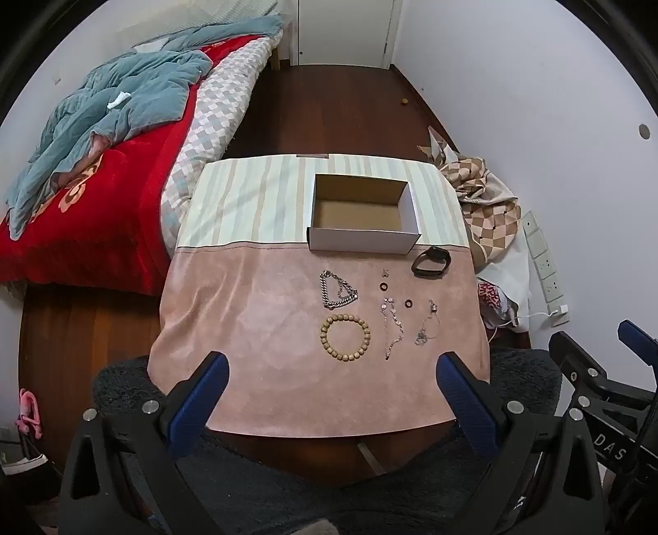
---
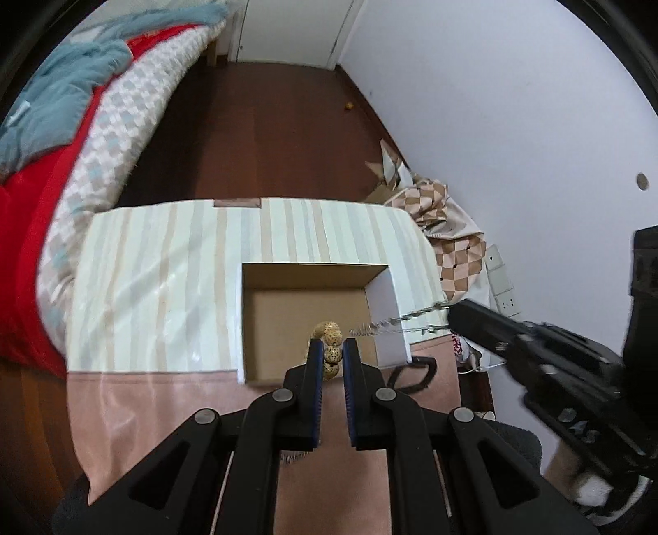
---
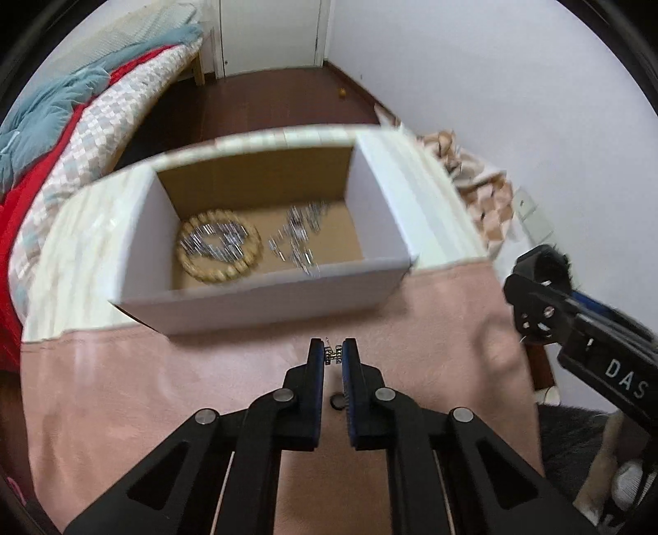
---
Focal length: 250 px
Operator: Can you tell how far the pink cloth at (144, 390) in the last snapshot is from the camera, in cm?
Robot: Approximately 13.9 centimeters
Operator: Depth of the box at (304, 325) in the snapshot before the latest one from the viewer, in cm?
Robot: Approximately 30.6 centimeters
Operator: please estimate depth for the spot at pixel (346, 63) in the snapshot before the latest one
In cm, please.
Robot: Approximately 149.3 centimeters
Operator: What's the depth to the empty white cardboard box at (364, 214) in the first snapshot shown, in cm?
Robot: Approximately 46.5 centimeters
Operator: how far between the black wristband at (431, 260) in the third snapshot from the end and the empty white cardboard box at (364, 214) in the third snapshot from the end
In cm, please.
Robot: Approximately 15.2 centimeters
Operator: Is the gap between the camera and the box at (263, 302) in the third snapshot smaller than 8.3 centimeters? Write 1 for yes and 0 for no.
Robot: 0
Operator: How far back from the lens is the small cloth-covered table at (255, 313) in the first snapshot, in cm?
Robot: Approximately 38.0 centimeters
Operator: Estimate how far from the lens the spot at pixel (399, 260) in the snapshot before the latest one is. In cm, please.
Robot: Approximately 39.0 centimeters
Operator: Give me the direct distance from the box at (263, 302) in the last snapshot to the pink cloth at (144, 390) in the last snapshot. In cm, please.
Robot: Approximately 12.7 centimeters
